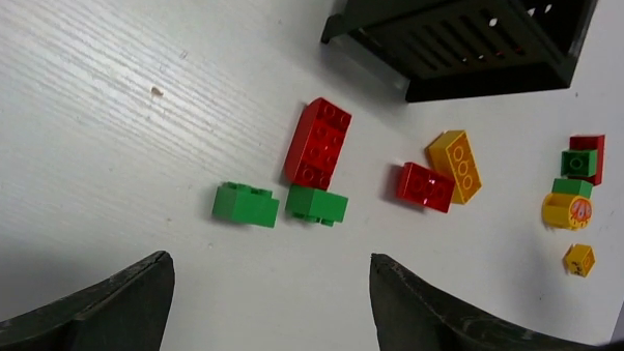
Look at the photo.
Operator: If some code reports x(the tiny yellow brick located at [450, 152]) > x(the green lego located at [245, 204]) for this photo, which way across the image, left or right, does its x-axis run?
Robot: right
Operator: Stretching a string straight from the camera to each, which of the tiny yellow brick located at [450, 152] or the green lego located at [245, 204] needs more string?
Robot: the tiny yellow brick
Operator: Would the centre of the photo get closer to the tiny yellow brick located at [450, 152] if the tiny yellow brick located at [450, 152] were nudged slightly leftward?
Robot: yes
Operator: If the camera's view of one object were obstructed by the other after lining them up, which would be doing the obstructing, the green lego located at [245, 204] or the tiny yellow brick located at [450, 152]?
Robot: the green lego
